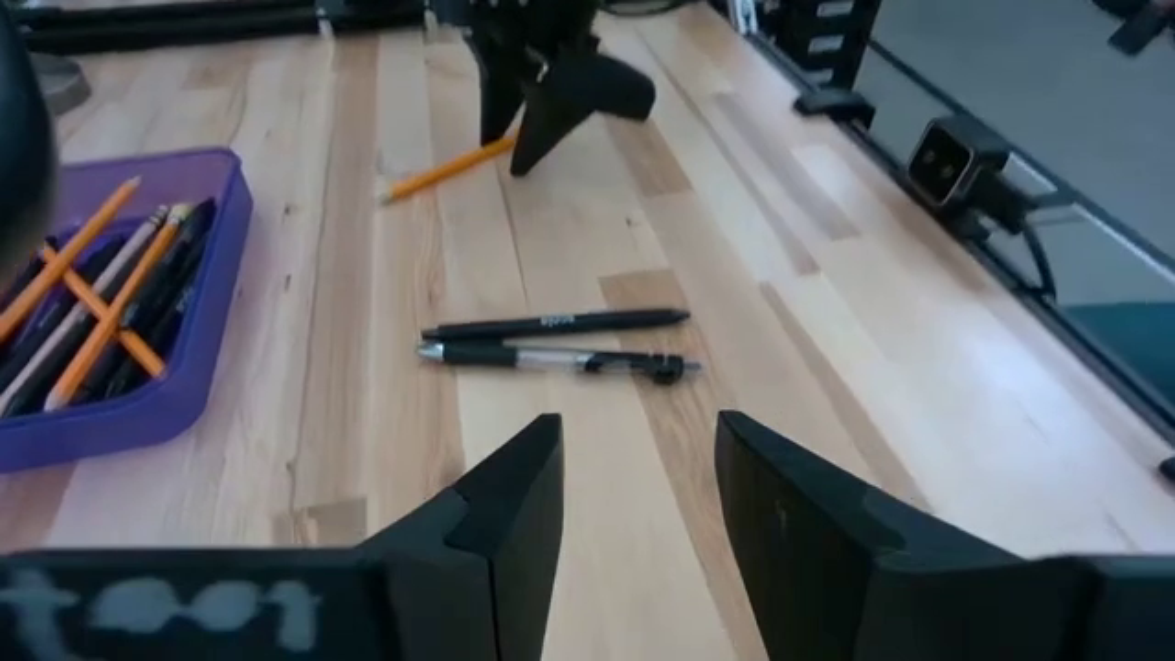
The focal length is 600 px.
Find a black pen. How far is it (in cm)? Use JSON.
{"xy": [663, 366], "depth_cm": 29.9}
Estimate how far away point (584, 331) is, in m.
0.325
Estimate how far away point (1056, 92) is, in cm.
224.2
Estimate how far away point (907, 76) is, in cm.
235.4
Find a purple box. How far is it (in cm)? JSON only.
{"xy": [136, 421], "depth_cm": 25.8}
